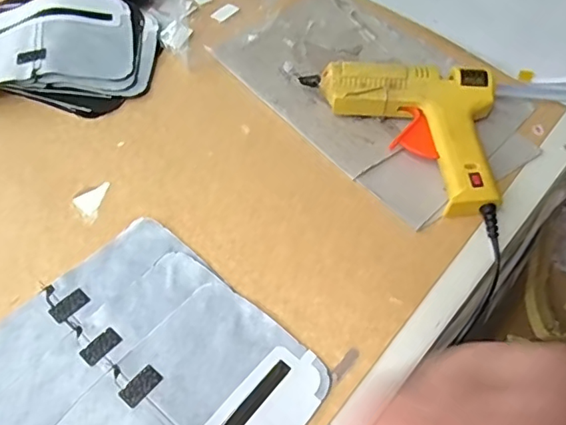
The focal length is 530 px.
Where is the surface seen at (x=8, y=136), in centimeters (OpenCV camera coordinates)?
(-26.9, -7.5, 52.1)

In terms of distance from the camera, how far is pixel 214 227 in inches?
18.24

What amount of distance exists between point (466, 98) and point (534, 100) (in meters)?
0.09

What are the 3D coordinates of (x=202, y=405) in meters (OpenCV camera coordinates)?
(-0.056, 0.134, 0.369)

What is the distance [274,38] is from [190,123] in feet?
0.48

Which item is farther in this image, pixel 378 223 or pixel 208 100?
pixel 208 100

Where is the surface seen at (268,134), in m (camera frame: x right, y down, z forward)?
(-0.015, -0.077, 0.528)

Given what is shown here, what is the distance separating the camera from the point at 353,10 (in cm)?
62.4

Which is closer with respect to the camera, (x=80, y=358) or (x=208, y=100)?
(x=80, y=358)

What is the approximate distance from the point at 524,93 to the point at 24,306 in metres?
0.51

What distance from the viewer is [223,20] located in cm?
61.8

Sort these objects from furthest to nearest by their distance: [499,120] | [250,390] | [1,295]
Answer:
[499,120]
[1,295]
[250,390]

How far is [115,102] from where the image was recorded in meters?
0.55

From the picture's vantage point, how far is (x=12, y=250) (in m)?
0.45

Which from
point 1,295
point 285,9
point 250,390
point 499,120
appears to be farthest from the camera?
point 285,9

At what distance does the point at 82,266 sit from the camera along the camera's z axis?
0.44 metres

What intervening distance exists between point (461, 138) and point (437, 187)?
5.0 centimetres

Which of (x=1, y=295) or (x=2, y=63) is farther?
(x=2, y=63)

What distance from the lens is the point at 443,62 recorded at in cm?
56.9

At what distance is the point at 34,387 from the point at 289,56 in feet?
1.33

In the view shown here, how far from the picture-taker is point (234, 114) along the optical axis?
0.54m

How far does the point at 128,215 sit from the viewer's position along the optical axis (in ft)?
1.54

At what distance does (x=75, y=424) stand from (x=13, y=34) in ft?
1.36
